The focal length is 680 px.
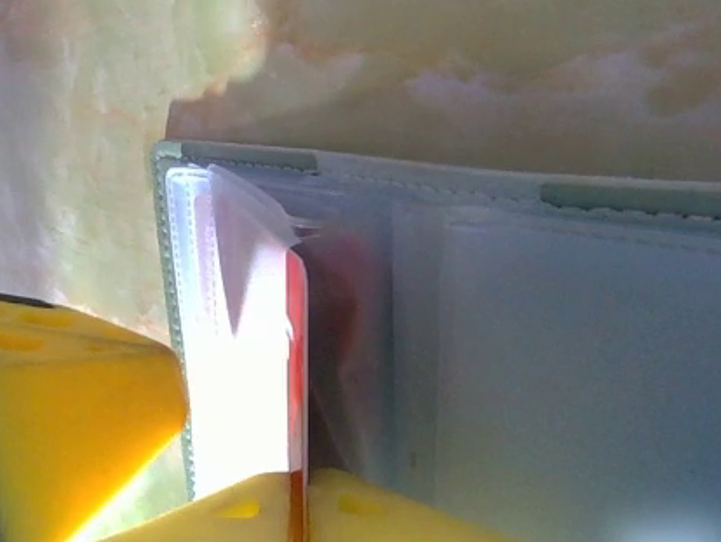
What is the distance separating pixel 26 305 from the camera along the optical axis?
0.131m

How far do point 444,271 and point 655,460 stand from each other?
0.118ft

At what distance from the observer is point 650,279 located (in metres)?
0.083

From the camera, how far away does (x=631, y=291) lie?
0.085m

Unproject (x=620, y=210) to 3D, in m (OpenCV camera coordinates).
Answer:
(0.031, -0.007, 0.085)

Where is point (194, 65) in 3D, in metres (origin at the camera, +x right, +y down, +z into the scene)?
(-0.035, -0.043, 0.136)

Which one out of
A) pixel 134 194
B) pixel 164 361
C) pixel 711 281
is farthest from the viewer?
pixel 134 194

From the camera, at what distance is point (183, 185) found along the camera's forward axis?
0.149 meters

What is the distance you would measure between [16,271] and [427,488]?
0.195 meters

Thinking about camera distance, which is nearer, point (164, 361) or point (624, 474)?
point (624, 474)

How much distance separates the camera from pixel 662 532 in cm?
9.0

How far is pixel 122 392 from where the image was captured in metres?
0.112

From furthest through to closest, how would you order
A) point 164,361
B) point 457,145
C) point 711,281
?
point 164,361
point 457,145
point 711,281

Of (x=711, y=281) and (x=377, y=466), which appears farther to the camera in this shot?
(x=377, y=466)

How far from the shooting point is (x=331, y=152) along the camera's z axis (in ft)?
0.382

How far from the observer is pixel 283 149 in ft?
0.404

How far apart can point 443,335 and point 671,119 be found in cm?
4.3

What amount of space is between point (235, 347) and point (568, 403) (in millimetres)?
74

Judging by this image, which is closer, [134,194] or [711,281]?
[711,281]

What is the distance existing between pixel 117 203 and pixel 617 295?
0.434 feet

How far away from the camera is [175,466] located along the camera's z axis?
7.55 inches

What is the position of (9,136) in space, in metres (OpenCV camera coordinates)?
(-0.119, -0.046, 0.217)
